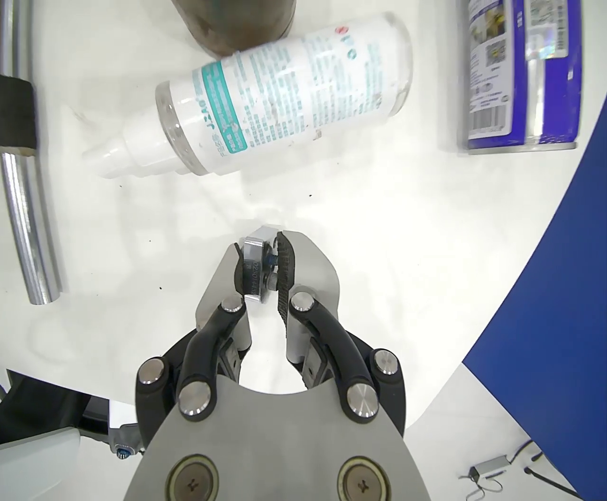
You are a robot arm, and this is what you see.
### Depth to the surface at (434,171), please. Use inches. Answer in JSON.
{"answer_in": 5.1}

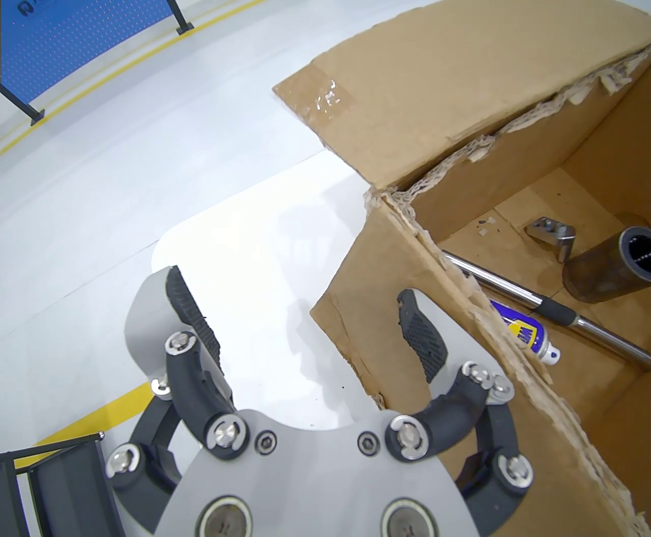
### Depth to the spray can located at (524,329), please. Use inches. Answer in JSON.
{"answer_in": 7.5}

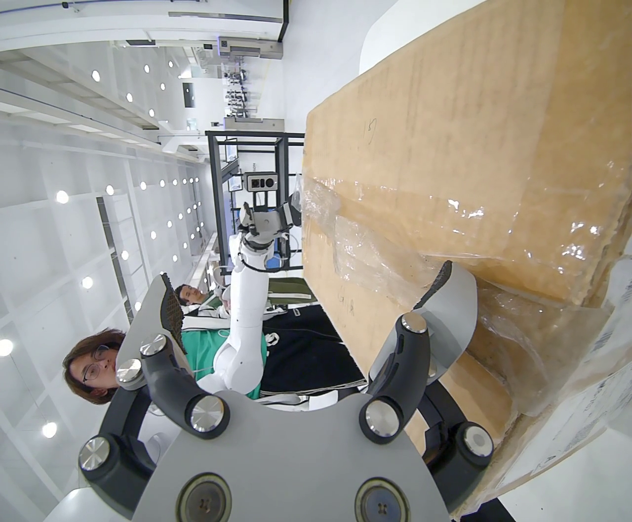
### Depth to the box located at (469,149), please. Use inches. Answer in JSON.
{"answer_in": 3.8}

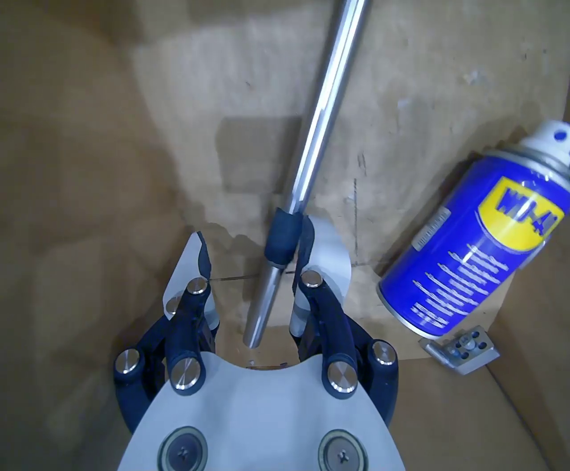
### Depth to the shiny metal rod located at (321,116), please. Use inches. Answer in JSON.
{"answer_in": 4.5}

